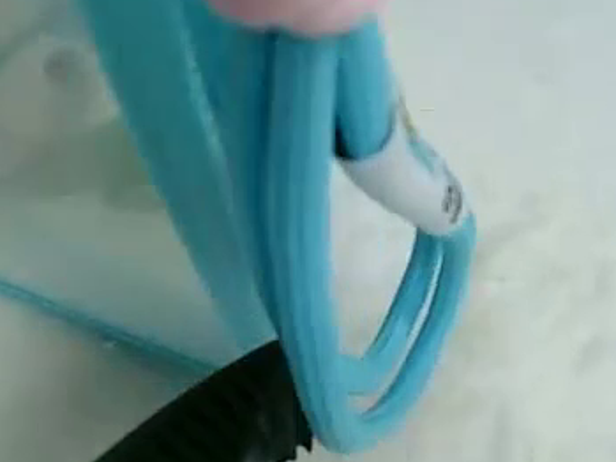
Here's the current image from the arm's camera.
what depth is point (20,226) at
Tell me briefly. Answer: Roughly 20.4 cm from the viewpoint.
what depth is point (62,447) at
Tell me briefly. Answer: Roughly 18.4 cm from the viewpoint.
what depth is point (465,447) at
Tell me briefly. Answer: Roughly 18.3 cm from the viewpoint.
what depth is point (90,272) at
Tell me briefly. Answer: Roughly 19.8 cm from the viewpoint.
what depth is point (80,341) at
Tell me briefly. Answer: Roughly 19.5 cm from the viewpoint.
